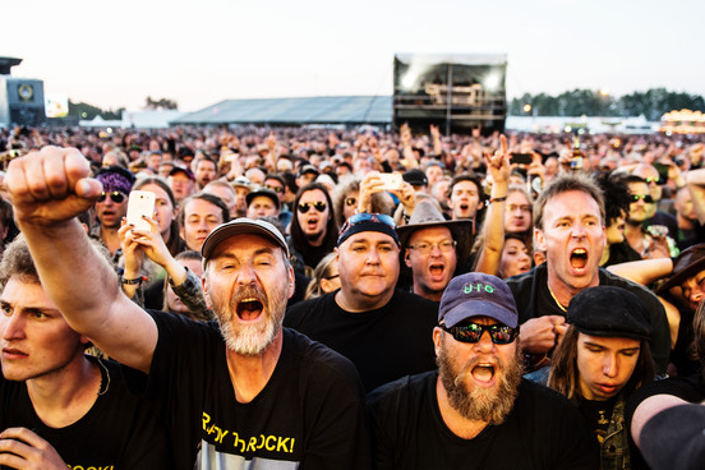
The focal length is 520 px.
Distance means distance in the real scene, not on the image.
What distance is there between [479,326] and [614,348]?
0.66 m

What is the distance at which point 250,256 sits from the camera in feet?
7.07

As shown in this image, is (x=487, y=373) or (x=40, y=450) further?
(x=487, y=373)

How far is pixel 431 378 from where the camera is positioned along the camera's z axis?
229 cm

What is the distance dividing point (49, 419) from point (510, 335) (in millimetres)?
1880

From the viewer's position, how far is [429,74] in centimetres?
2273

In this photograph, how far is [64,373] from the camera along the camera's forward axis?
6.75 ft

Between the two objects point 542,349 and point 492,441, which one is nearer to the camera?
point 492,441

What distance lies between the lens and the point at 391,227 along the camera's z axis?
3.25 metres

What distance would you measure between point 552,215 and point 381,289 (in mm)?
1236

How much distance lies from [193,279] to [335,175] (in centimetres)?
713

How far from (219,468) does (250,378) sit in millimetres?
333

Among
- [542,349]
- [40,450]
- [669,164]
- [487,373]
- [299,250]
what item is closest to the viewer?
[40,450]

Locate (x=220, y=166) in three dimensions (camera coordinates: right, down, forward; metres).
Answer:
(-2.61, -1.35, 10.42)

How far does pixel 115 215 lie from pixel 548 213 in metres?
3.91

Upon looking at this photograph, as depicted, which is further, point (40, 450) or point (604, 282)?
point (604, 282)

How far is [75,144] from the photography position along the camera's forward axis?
21.5 metres

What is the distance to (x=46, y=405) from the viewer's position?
2.06 metres

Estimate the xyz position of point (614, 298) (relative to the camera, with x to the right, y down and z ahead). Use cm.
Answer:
(123, 30, 236)

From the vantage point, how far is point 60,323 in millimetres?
2057

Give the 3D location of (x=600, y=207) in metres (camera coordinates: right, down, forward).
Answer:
(1.62, -0.18, 3.29)

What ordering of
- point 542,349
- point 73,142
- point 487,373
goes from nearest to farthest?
point 487,373
point 542,349
point 73,142

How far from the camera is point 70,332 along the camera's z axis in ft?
6.80
